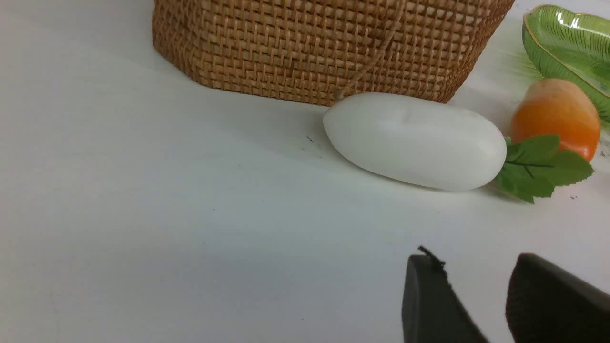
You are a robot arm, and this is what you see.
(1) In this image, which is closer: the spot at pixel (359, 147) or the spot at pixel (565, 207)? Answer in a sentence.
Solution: The spot at pixel (359, 147) is closer to the camera.
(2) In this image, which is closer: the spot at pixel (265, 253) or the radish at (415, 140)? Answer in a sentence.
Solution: The spot at pixel (265, 253) is closer to the camera.
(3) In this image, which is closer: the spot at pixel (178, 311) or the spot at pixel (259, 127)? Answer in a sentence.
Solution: The spot at pixel (178, 311) is closer to the camera.
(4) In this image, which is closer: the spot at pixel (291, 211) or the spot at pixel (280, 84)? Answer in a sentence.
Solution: The spot at pixel (291, 211) is closer to the camera.
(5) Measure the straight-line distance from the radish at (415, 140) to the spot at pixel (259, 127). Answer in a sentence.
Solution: It comes to 0.108 meters.
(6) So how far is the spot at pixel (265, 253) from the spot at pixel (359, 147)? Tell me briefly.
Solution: About 0.096 meters, straight-line.
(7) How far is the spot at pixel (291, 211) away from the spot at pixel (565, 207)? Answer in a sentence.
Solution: The distance is about 0.245 meters.
